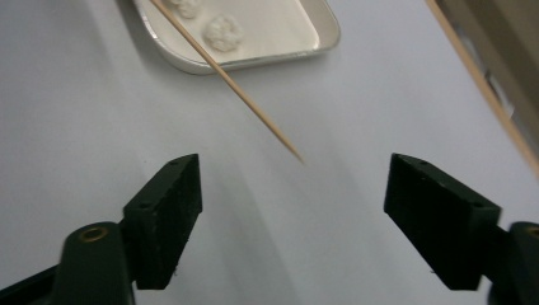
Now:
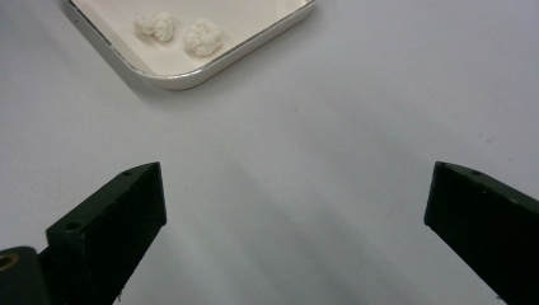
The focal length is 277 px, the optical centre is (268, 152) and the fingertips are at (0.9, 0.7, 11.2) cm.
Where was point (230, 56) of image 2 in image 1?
[245, 65]
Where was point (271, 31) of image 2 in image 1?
[284, 58]
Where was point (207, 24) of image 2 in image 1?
[234, 24]
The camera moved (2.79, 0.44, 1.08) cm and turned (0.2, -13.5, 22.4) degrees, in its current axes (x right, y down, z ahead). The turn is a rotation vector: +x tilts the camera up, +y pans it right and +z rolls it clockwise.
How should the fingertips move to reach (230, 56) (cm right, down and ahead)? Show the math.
In image 1: (245, 65)
Lens distortion: small
Without the rotation = (245, 65) rotated by (-0.2, 13.5, -22.4) degrees = (278, 69)
Parallax in x = 278 − 230 = 48 px
Pixels from centre = 278 − 268 = 10 px
Depth = (focal length × move right − pixels from centre × move ahead) / parallax = (277 × 2.79 − 10 × 1.08) / 48 = (772.83 − 10.8) / 48 = 762.03 / 48 = 15.9 cm
Right of the camera = (x − centre x) × depth / focal length = (230 − 268) × 15.9 / 277 = -2.2 cm
Down from the camera = (y − centre y) × depth / focal length = (56 − 152) × 15.9 / 277 = -5.5 cm
Offset = (right, down, depth) − fingertips = (-2.2, -5.5, 15.9) − (0.9, 0.7, 11.2) = (-3.1, -6.2, 4.7) cm
Would the fingertips close on that exact spot? no
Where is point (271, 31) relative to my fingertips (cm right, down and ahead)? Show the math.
In image 1: (284, 58)
Lens distortion: small
Without the rotation = (284, 58) rotated by (-0.2, 13.5, -22.4) degrees = (311, 45)
Parallax in x = 311 − 271 = 40 px
Pixels from centre = 311 − 268 = 43 px
Depth = (focal length × move right − pixels from centre × move ahead) / parallax = (277 × 2.79 − 43 × 1.08) / 40 = (772.83 − 46.44) / 40 = 726.39 / 40 = 18.2 cm
Right of the camera = (x − centre x) × depth / focal length = (271 − 268) × 18.2 / 277 = 0.2 cm
Down from the camera = (y − centre y) × depth / focal length = (31 − 152) × 18.2 / 277 = -8.0 cm
Offset = (right, down, depth) − fingertips = (0.2, -8.0, 18.2) − (0.9, 0.7, 11.2) = (-0.7, -8.7, 7.0) cm
Would the fingertips close on that exact spot? no
